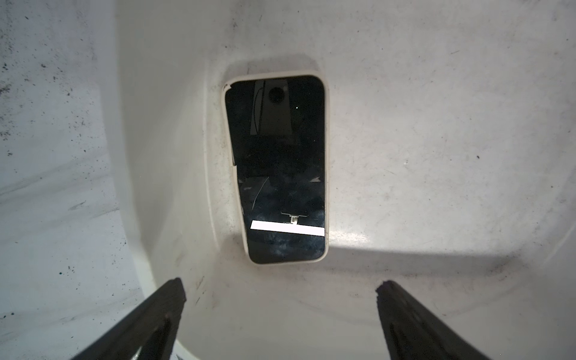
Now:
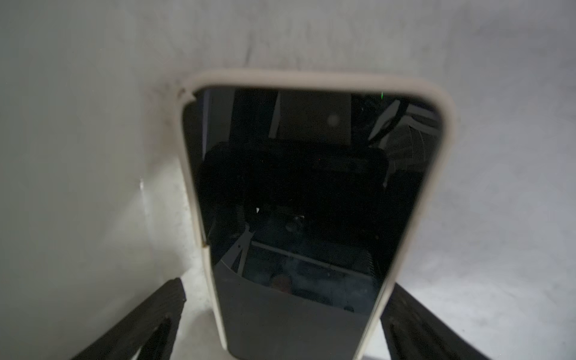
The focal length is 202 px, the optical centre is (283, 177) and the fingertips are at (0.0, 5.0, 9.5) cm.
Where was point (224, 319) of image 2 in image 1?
[245, 225]
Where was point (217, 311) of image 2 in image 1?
[241, 217]
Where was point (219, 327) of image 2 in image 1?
[242, 232]
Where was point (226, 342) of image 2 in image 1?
[247, 246]
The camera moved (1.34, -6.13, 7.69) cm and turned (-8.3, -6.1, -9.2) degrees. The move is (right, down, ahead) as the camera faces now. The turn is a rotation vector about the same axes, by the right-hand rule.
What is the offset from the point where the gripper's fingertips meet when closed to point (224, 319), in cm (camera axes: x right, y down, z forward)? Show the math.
Match in image 1: (245, 225)
Lens distortion: small
Without the rotation = (245, 225) rotated by (8.3, 6.1, 9.2) degrees = (263, 190)
Disparity in y = 190 − 319 = -129 px
Pixels from centre = 190 − 177 = 13 px
Depth = (focal length × move down − pixels from centre × move ahead) / disparity = (202 × (-6.13) − 13 × 7.69) / (-129) = (-1238.26 − 99.97) / (-129) = -1338.23 / (-129) = 10.4 cm
Right of the camera ≈ -3.0 cm
Down from the camera ≈ 6.9 cm
From the fingertips = (right, down, depth) − fingertips = (-3.0, 6.9, 10.4) − (0.0, 5.0, 9.5) = (-3.0, 1.9, 0.9) cm
Between the fingers? no
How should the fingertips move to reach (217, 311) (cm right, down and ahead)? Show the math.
Match in image 1: (241, 217)
Lens distortion: small
Without the rotation = (241, 217) rotated by (8.3, 6.1, 9.2) degrees = (260, 182)
Disparity in y = 182 − 311 = -129 px
Pixels from centre = 182 − 177 = 5 px
Depth = (focal length × move down − pixels from centre × move ahead) / disparity = (202 × (-6.13) − 5 × 7.69) / (-129) = (-1238.26 − 38.45) / (-129) = -1276.71 / (-129) = 9.9 cm
Right of the camera ≈ -3.2 cm
Down from the camera ≈ 6.2 cm
From the fingertips = (right, down, depth) − fingertips = (-3.2, 6.2, 9.9) − (0.0, 5.0, 9.5) = (-3.2, 1.2, 0.4) cm
Between the fingers? maybe
